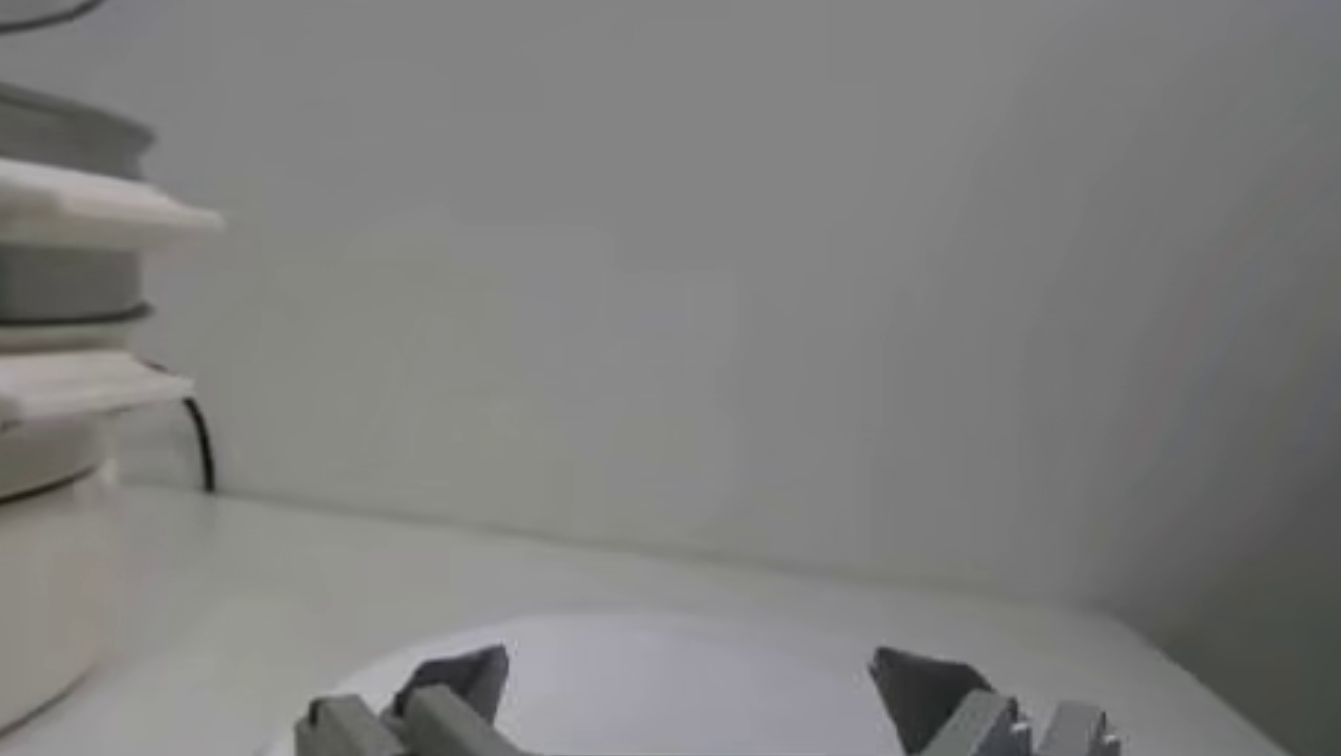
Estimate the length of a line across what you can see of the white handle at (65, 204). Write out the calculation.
Real size ≈ 2.4 cm
Edge pixels: (61, 246), (69, 170)
Size in the image = √((69 - 61)² + (246 - 170)²) = 76 px
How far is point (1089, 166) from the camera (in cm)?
61.0
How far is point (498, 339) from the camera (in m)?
0.651
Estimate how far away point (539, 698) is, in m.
0.407
